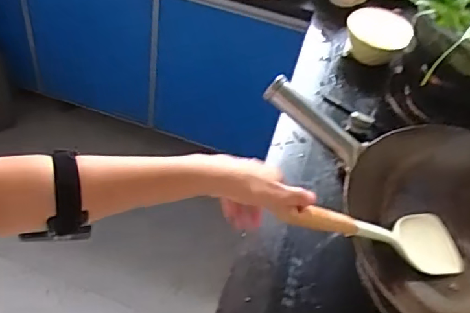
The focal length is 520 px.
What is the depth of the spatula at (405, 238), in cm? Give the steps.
Opposite edges: (292, 210), (460, 274)
Physical size ≈ 23.3 cm
Size in the image = √((460 - 292)² + (274 - 210)²) = 180 px
Distance = focal length · physical size / size in the image = 520 · 23.3 / 180 = 67.3 cm
